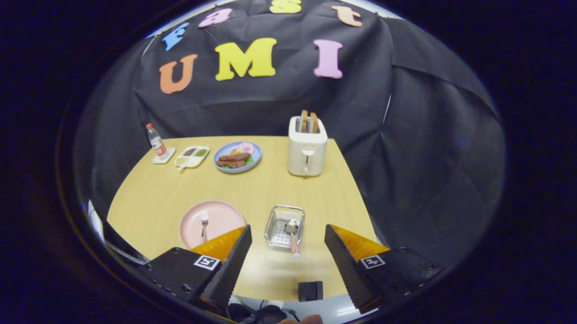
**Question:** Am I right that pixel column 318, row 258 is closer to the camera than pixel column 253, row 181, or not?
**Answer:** yes

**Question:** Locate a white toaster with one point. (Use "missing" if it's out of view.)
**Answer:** column 307, row 150

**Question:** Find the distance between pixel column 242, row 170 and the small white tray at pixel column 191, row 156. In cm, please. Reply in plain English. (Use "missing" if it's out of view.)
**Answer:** Somewhere around 28.6 cm.

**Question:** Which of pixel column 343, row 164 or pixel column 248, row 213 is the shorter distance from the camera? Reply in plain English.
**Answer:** Pretty sure it's pixel column 248, row 213.

